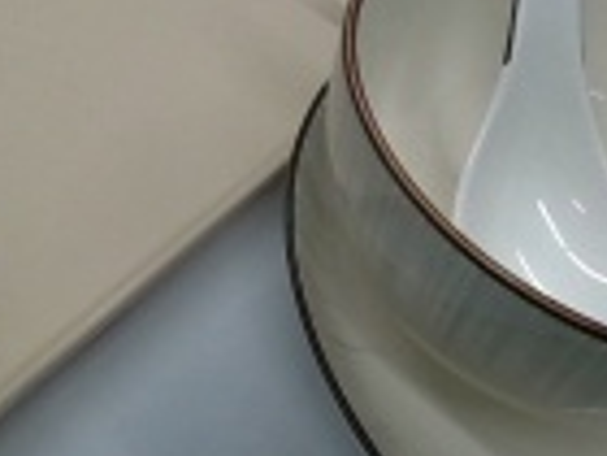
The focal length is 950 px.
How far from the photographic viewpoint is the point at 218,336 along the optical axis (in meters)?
0.213

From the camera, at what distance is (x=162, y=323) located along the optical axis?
0.212 m

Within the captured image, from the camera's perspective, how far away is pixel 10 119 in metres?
0.233

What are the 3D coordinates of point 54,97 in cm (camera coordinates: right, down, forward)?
(-6.5, -3.4, 24.1)

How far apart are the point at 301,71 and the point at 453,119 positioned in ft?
0.217

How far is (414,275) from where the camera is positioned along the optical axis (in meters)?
0.164

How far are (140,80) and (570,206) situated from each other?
11.5cm

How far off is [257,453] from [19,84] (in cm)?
11.4

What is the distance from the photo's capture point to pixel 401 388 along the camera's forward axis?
200 mm

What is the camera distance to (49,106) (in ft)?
0.784

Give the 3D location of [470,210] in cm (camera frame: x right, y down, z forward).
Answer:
(3.5, -0.4, 20.6)

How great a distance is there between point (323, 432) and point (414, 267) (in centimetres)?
5.9

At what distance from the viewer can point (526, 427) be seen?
0.208 m

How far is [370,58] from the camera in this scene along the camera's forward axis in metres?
0.189

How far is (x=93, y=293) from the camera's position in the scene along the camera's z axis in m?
0.211

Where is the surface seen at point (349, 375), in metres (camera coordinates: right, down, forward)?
(0.009, 0.029, 0.190)
